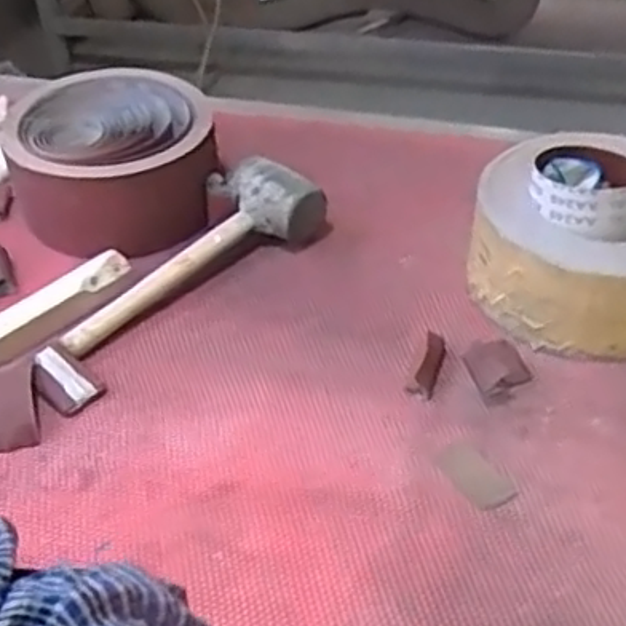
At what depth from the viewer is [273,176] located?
42.68 inches

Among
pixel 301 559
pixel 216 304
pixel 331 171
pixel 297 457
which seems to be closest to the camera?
pixel 301 559

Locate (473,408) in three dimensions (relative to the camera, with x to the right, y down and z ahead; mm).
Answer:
(158, 94, 909)

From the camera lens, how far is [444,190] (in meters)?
1.181

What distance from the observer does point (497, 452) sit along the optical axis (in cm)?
86.6

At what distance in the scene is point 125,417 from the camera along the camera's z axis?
36.10 inches

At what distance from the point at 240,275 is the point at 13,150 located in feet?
0.961

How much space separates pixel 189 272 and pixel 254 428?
229 millimetres

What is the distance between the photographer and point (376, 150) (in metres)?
1.256

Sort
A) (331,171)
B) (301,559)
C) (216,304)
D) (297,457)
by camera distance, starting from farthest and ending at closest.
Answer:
(331,171) > (216,304) > (297,457) > (301,559)

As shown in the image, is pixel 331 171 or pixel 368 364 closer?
pixel 368 364

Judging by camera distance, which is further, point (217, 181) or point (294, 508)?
point (217, 181)

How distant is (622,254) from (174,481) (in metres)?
0.487

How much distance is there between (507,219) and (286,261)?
28.0 centimetres

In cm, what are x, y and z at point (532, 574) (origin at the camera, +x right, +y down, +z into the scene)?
(18.4, 21.9, 77.2)

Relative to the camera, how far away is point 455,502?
828 mm

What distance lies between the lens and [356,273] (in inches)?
43.05

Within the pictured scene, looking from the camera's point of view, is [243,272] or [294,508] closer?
[294,508]

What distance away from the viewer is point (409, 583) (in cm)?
77.5

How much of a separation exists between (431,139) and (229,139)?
0.274 metres

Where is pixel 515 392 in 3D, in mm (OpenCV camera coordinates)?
(200, 78, 917)

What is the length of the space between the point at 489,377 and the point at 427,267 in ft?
0.709

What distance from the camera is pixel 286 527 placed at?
2.694ft
